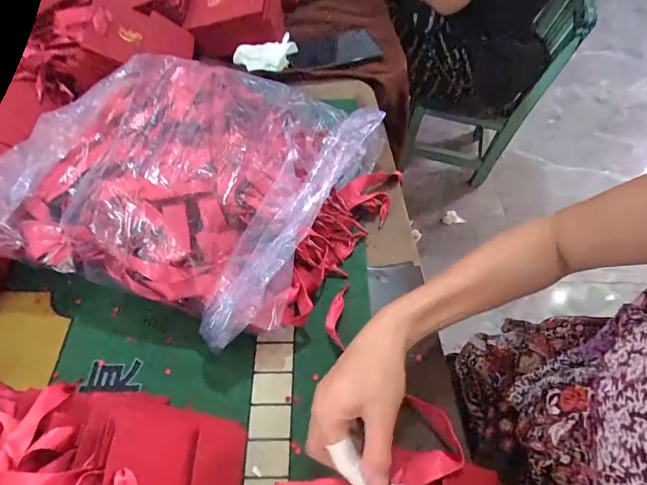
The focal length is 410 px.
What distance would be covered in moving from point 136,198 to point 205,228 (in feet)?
0.230

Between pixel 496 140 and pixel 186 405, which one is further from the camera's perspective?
pixel 496 140

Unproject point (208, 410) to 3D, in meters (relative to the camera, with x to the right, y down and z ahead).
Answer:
(-0.111, 0.162, 0.398)

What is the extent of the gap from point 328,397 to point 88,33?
574mm

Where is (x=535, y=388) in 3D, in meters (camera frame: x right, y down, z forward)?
(0.204, 0.140, 0.391)

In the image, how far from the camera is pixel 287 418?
1.307ft

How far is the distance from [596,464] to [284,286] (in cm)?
29.4

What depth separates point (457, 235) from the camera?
1.097m

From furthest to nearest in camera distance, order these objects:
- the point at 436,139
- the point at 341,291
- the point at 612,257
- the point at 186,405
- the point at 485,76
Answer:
the point at 436,139
the point at 485,76
the point at 341,291
the point at 186,405
the point at 612,257

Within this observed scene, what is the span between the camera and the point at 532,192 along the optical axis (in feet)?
3.817

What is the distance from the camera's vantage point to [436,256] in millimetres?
1105

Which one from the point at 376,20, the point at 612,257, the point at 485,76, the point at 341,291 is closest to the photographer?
the point at 612,257

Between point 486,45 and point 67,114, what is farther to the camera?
point 486,45

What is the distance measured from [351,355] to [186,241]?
0.190m

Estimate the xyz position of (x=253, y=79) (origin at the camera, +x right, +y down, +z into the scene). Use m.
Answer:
(-0.095, -0.222, 0.554)

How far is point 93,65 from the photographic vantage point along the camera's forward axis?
0.568 meters

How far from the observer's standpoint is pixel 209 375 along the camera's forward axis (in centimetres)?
41.3

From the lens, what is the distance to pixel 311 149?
522mm

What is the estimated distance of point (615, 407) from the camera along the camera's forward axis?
0.286 m

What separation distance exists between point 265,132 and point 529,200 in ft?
3.054

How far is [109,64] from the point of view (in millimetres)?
567

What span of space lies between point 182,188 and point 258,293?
0.411ft
